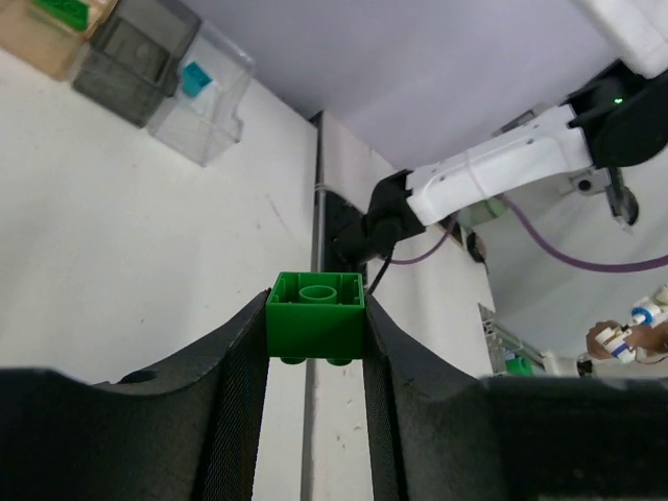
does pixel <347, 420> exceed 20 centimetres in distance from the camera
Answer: yes
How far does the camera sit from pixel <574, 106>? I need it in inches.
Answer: 16.5 inches
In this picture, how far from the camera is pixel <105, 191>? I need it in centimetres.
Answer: 38.1 centimetres
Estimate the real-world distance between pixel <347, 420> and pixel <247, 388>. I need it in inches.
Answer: 16.4 inches
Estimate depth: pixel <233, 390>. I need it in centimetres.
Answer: 8.9 centimetres
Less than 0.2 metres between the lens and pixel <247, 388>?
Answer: yes
